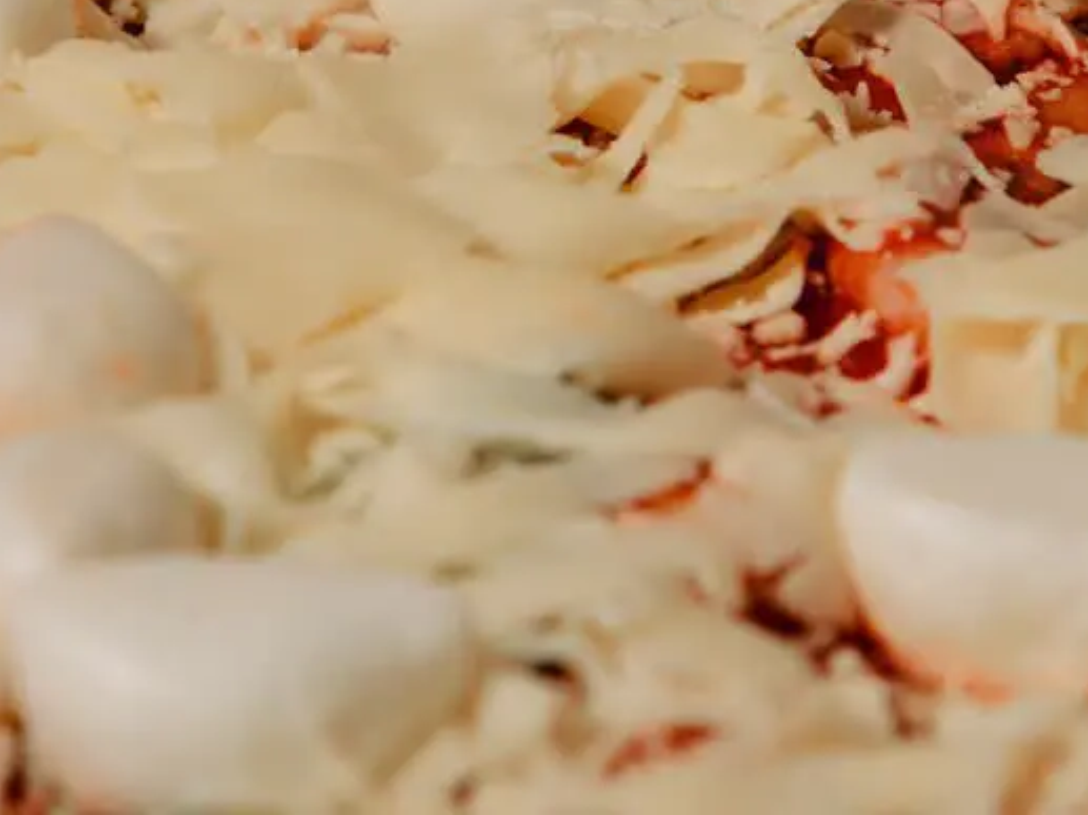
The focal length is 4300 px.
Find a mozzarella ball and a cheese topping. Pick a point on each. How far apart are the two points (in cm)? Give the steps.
Mozzarella ball: at (232, 677), depth ≈ 26.9 cm
Cheese topping: at (1057, 557), depth ≈ 28.3 cm
Difference in the image plane ≈ 5.4 cm
Depth difference = 28.3 − 26.9 = 1.4 cm
Total distance = √(difference in the image plane² + depth difference²) = √(5.4² + 1.4²) = 5.6 cm
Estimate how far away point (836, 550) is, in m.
0.294
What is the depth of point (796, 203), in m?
0.330
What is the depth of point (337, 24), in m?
0.364
